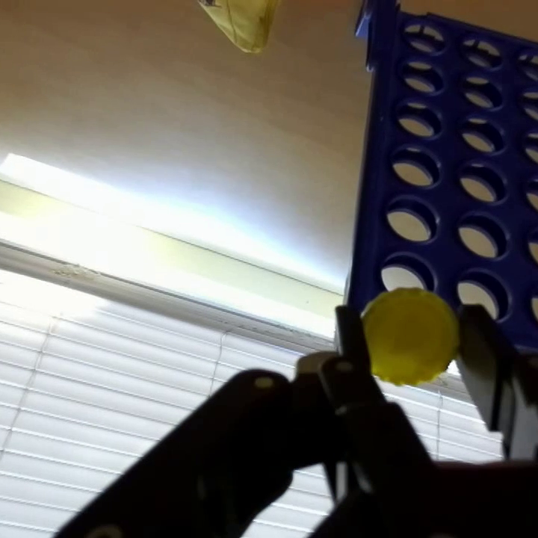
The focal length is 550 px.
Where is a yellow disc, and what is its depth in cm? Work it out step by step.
Pixel: (410, 343)
Edges: (403, 287), (421, 384)
Size in the image = sqrt((421 - 403)^2 + (384 - 287)^2) = 99 px
Physical size: about 2.8 cm
Depth = focal length * physical size / size in the image = 550 * 2.8 / 99 = 15.6 cm
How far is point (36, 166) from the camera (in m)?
0.610
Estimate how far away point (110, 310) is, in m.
0.644
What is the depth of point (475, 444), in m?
0.777
